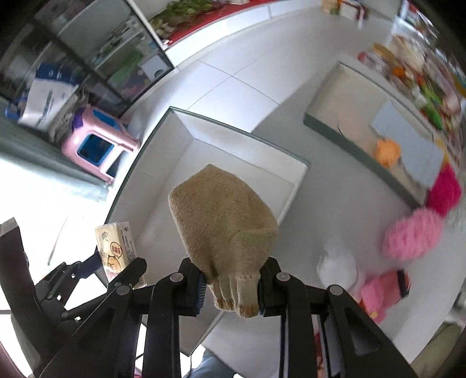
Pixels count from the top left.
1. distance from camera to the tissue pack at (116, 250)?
13.9 centimetres
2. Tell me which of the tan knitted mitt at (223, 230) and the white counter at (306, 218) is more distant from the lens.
The white counter
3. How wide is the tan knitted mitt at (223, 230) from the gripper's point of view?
4.5 centimetres
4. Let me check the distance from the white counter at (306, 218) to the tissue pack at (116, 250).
23.7 centimetres
